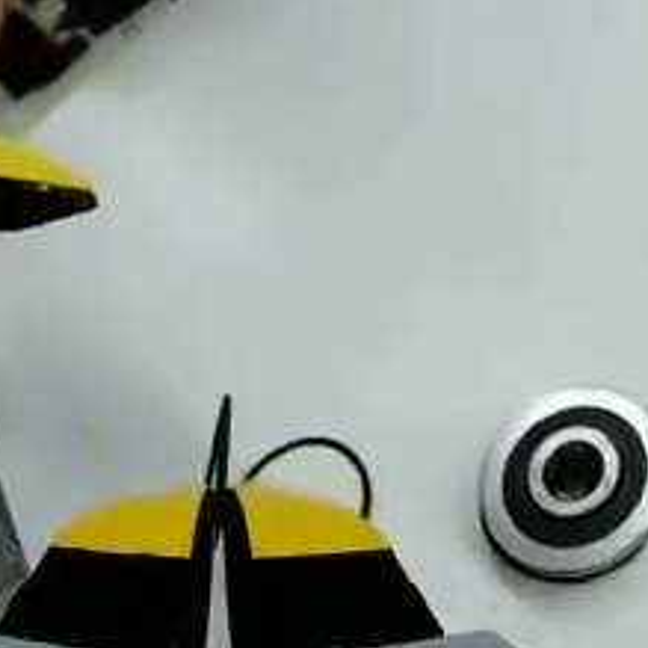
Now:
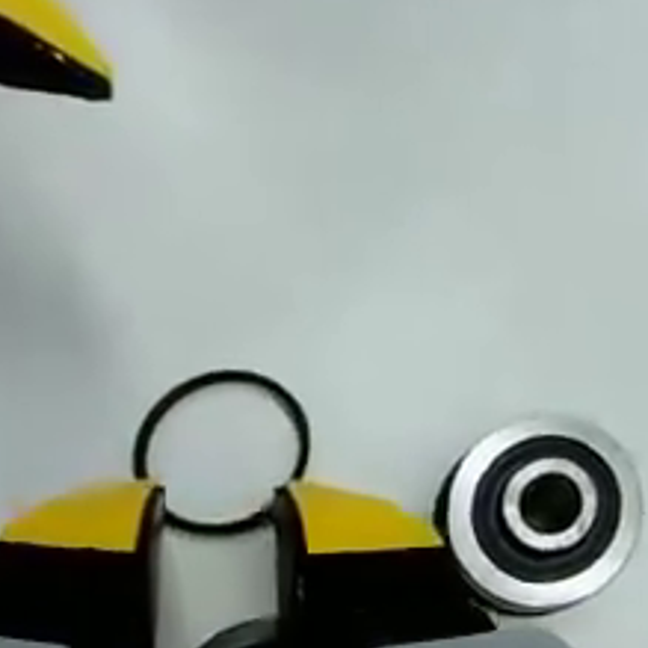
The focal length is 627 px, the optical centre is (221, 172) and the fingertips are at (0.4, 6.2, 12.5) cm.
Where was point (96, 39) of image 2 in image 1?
[73, 164]
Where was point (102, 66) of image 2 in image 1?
[82, 182]
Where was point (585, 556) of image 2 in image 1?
[617, 512]
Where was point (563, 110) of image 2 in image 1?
[524, 100]
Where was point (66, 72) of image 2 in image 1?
[53, 198]
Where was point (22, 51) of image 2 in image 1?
[15, 196]
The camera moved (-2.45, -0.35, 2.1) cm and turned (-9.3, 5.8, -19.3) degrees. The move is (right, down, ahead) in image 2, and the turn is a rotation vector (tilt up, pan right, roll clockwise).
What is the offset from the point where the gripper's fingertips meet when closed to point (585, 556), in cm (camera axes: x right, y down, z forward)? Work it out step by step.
Same point in image 1: (617, 512)
Lens distortion: too large to triangulate
Estimated depth ≈ 8.7 cm
Right of the camera ≈ 6.9 cm
Down from the camera ≈ 7.3 cm
Offset = (right, down, depth) - fingertips = (6.9, 7.3, 8.7) - (0.4, 6.2, 12.5) = (6.5, 1.1, -3.8) cm
Would closing now pinch that exact spot? no
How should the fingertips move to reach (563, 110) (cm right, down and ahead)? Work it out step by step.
Same point in image 1: (524, 100)
Lens distortion: too large to triangulate
Estimated depth ≈ 20.3 cm
Right of the camera ≈ 12.4 cm
Down from the camera ≈ -2.2 cm
Offset = (right, down, depth) - fingertips = (12.4, -2.2, 20.3) - (0.4, 6.2, 12.5) = (12.0, -8.4, 7.8) cm
Would closing now pinch that exact spot? no
